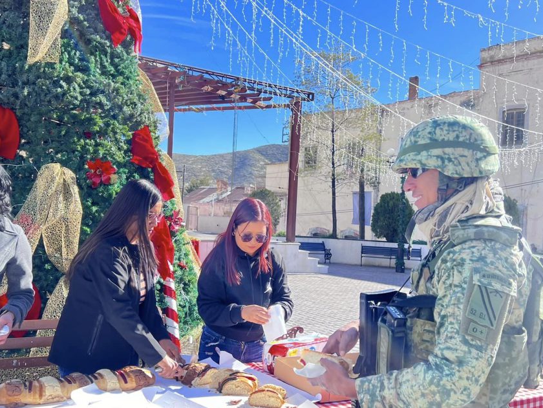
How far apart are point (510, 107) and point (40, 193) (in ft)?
72.6

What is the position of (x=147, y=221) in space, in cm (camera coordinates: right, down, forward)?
(-67, 9, 276)

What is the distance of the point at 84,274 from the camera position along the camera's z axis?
2.58 meters

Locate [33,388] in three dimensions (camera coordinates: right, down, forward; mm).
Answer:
(-1002, 774, 2115)

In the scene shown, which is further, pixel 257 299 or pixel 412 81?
pixel 412 81

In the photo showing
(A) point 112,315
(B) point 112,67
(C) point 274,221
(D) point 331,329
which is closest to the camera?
(A) point 112,315

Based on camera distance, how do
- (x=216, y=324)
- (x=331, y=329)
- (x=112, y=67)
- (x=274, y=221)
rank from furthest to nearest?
1. (x=274, y=221)
2. (x=331, y=329)
3. (x=112, y=67)
4. (x=216, y=324)

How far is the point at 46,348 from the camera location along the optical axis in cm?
369

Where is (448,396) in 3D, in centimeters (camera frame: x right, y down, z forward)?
(50, 54, 151)

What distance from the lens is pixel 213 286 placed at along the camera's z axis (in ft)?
10.9

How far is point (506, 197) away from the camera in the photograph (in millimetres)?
18871

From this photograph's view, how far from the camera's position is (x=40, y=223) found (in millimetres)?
3402

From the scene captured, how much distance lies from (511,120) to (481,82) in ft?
6.64

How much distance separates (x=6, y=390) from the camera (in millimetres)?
2065

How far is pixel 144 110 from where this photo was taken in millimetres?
4071

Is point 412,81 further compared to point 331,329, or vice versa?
point 412,81

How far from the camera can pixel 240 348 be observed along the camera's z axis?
331 cm

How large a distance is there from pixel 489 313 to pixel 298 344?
163 centimetres

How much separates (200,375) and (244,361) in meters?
0.90

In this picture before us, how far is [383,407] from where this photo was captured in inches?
64.4

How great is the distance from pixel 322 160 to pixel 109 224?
25.4 m

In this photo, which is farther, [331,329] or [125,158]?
[331,329]

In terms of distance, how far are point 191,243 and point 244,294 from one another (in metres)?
1.67
